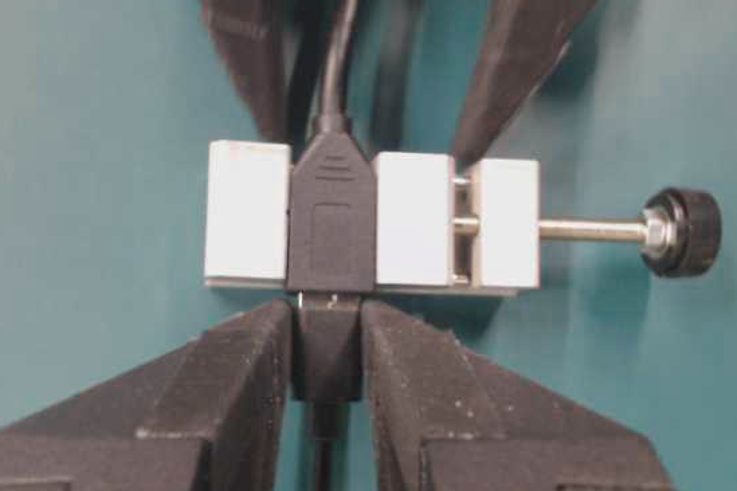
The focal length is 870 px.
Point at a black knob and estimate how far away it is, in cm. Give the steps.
Location: (690, 254)
Edge pixels: (681, 277), (684, 190)
Span in pixels = √((684 − 681)² + (277 − 190)²) = 87 px
Physical span ≈ 1.9 cm
Distance from the camera = focal length × physical span / span in pixels = 870 × 1.9 / 87 = 19.0 cm
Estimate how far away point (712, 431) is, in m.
0.200
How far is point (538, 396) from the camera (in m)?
0.099
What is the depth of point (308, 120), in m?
0.196
